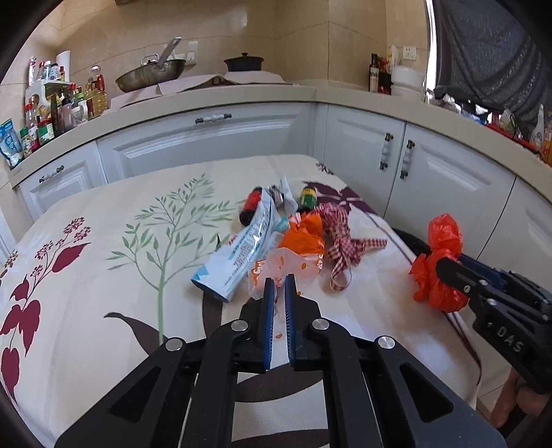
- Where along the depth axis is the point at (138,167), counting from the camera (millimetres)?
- Roughly 545 mm from the viewpoint.
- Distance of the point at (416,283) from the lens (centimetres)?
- Maybe 17.3 cm.
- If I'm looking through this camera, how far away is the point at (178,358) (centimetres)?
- I'd estimate 5.4 cm.
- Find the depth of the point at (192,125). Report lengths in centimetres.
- It's roughly 56.5 cm from the lens.
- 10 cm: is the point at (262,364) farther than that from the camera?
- no
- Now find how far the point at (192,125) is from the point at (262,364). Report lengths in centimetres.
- ~68.3 cm
